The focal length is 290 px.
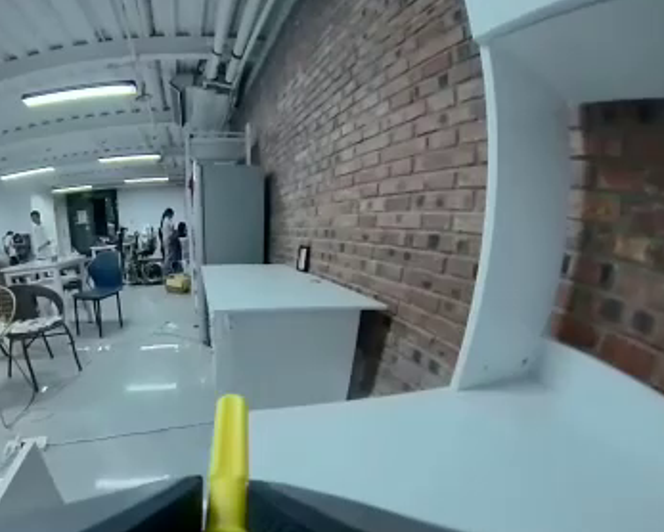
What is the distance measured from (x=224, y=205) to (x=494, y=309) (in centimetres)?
214.1

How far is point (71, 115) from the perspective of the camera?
9.940 ft

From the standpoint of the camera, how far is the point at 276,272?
5.464ft

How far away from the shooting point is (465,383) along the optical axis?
0.439m

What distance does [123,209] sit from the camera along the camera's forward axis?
3.895m

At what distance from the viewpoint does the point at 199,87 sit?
285.1 centimetres

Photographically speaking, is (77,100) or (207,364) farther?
(77,100)

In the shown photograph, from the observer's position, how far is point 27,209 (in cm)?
324.2

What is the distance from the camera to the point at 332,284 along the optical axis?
4.600ft

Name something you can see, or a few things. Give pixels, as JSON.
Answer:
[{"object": "screwdriver", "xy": [228, 471]}]

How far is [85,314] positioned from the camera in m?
2.640

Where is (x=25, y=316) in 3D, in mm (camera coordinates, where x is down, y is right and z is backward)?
(239, -2229, -1361)

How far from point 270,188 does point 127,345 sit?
1.865 m

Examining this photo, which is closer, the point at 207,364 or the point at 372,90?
the point at 372,90

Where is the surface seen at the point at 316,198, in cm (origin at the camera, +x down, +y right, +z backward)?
(-37.4, -7.6, -166.2)

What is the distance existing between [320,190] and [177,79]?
2608mm

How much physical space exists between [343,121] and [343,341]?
3.229 ft

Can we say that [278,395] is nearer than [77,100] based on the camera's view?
Yes
